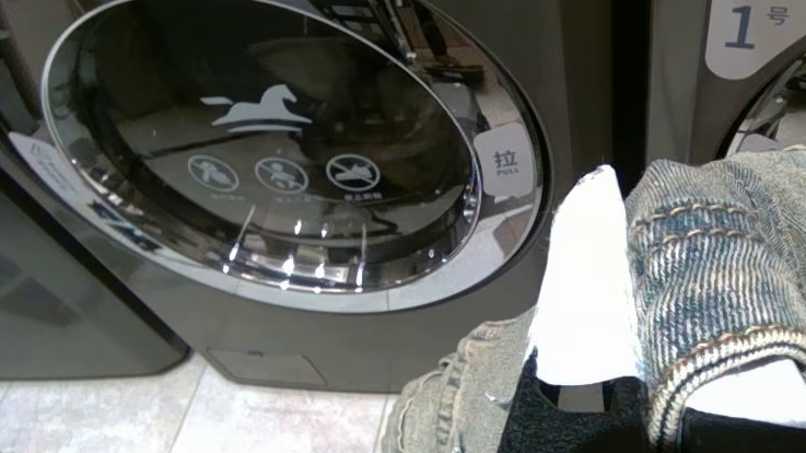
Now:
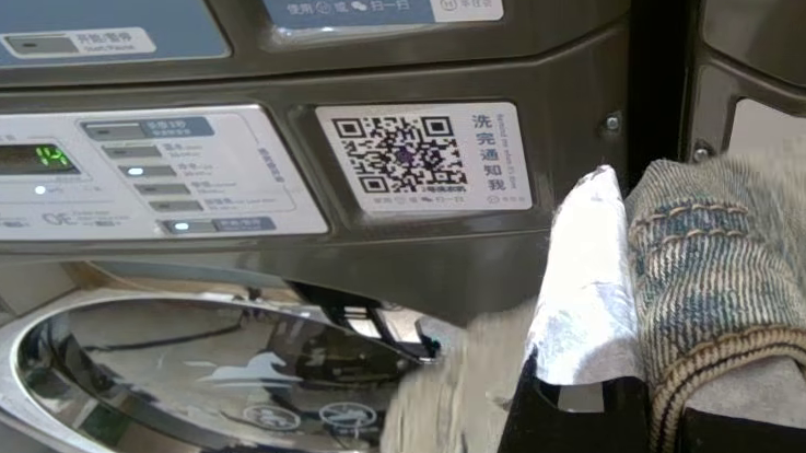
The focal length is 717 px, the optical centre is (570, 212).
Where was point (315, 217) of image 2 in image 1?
out of view
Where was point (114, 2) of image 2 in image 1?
out of view
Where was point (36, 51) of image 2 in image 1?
out of view
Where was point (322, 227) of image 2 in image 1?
out of view
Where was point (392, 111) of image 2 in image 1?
out of view
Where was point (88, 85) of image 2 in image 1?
out of view
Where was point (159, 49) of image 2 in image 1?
out of view
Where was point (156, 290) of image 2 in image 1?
out of view
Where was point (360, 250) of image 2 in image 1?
out of view
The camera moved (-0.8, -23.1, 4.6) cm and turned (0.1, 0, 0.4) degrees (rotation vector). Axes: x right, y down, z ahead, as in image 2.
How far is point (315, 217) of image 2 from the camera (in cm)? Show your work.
Match in image 1: out of view, so can't triangulate
Depth by eye ≈ 40.5 cm
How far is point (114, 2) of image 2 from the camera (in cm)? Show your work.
Match in image 1: out of view, so can't triangulate
Depth by eye ≈ 28.5 cm
